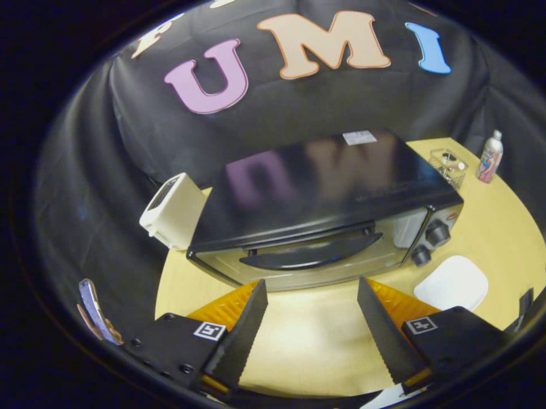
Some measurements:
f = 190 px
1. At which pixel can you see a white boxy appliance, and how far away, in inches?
column 173, row 211, 17.7 inches
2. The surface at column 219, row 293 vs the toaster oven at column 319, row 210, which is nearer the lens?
toaster oven at column 319, row 210
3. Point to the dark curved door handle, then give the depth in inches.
column 310, row 255, 6.4 inches
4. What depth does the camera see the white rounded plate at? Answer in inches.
7.0
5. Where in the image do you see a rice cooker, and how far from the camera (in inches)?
no rice cooker in view
